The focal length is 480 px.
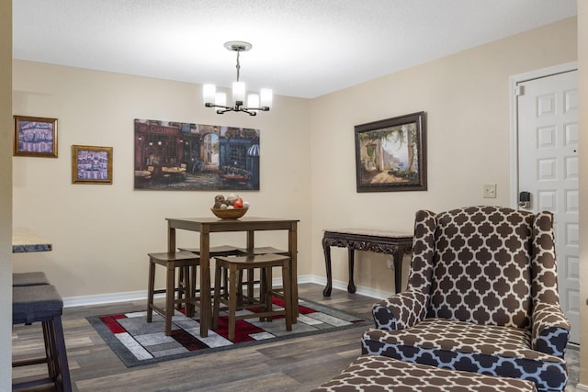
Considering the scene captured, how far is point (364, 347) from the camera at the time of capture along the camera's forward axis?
2092mm

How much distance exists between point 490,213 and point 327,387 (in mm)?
1473

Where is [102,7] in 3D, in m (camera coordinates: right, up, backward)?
(-1.29, 1.27, -3.27)

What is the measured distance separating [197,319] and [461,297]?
2.38 meters

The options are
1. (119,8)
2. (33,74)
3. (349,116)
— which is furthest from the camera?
(349,116)

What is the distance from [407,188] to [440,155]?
485 millimetres

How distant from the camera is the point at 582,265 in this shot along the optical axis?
2.46 m

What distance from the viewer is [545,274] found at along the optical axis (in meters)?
2.29

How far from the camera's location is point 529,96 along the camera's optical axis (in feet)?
12.1

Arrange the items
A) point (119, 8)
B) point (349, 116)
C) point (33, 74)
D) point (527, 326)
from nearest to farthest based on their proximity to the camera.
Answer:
point (527, 326) < point (119, 8) < point (33, 74) < point (349, 116)

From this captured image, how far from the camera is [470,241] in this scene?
8.31 ft

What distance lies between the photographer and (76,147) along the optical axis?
15.2 feet

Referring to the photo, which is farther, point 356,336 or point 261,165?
point 261,165

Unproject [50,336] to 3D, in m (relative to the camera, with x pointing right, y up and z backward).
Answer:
(-1.26, -0.73, -2.50)

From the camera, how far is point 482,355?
6.16 feet

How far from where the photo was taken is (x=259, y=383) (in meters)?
2.68

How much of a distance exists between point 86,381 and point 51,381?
0.40 m

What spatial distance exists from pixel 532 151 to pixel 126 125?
3.73m

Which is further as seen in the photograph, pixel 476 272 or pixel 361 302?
pixel 361 302

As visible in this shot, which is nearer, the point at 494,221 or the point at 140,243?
the point at 494,221

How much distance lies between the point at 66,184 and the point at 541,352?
13.8ft

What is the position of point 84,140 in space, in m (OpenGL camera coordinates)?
(-2.03, 0.53, -4.69)

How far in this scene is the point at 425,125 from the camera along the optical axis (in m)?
4.52
